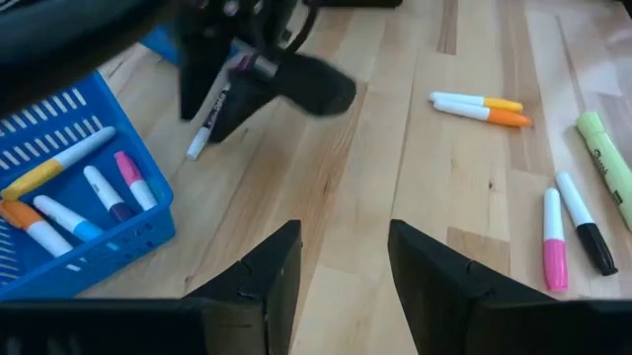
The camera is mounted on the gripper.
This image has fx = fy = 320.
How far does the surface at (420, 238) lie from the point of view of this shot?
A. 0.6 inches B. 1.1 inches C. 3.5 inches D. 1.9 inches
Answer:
C.
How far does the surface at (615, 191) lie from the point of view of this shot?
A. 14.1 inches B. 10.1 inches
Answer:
B.
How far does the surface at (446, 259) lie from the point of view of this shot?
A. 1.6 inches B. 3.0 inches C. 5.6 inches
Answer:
B.
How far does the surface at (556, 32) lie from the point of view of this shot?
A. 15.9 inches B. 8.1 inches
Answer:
A.
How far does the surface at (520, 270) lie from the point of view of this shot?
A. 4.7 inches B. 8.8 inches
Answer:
B.
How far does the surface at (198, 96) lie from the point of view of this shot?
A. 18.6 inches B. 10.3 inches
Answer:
B.
